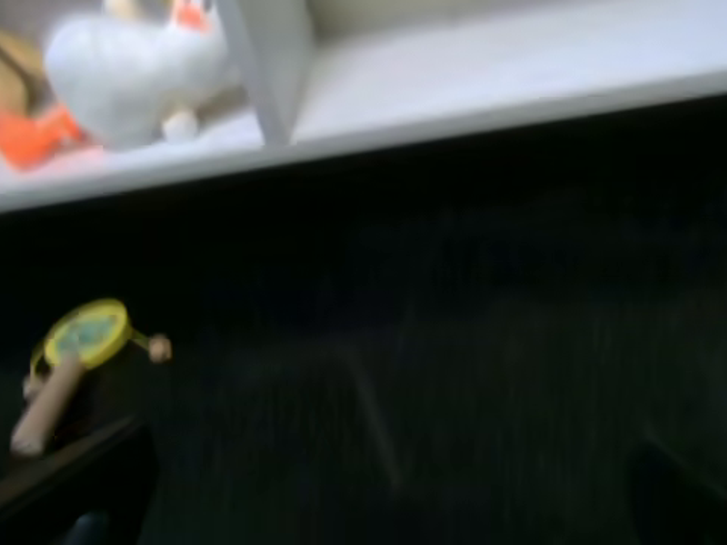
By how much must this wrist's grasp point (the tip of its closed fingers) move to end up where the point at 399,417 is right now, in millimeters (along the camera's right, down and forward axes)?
(12, 39, 142)

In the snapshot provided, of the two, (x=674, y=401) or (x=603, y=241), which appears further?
(x=603, y=241)

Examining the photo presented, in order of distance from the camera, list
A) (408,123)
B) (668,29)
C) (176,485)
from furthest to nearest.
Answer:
(668,29) > (408,123) > (176,485)

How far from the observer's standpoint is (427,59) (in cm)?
33.1

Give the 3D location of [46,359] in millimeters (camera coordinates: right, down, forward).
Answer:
(-204, 56, 329)

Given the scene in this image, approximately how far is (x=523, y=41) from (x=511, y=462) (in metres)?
0.265

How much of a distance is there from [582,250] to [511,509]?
6.49 inches

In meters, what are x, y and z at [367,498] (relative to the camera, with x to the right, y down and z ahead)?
(0.002, 0.098, 0.214)

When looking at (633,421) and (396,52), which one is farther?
(396,52)

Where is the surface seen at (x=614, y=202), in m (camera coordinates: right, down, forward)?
(0.167, -0.047, 0.321)

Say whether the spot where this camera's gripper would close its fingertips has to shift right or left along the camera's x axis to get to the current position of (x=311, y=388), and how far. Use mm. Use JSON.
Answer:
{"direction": "left", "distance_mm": 33}

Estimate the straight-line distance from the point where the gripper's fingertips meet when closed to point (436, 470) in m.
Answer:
0.133

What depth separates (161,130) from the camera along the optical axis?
31.3cm

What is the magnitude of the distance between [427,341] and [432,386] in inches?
1.17

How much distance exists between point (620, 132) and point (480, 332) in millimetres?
225

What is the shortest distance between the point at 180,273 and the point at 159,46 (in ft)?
0.504

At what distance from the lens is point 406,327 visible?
283mm

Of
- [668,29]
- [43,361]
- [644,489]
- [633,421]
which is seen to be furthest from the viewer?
[43,361]

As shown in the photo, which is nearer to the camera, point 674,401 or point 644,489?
point 644,489

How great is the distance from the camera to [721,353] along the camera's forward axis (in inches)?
8.88

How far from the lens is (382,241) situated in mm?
343

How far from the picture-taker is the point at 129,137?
0.311 m

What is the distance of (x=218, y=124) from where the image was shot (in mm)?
313

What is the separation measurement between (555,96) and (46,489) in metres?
0.271

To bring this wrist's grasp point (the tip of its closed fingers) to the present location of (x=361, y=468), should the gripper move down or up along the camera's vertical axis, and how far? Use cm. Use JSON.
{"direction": "down", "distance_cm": 5.8}

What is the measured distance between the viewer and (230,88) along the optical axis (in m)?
0.344

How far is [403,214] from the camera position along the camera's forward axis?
362mm
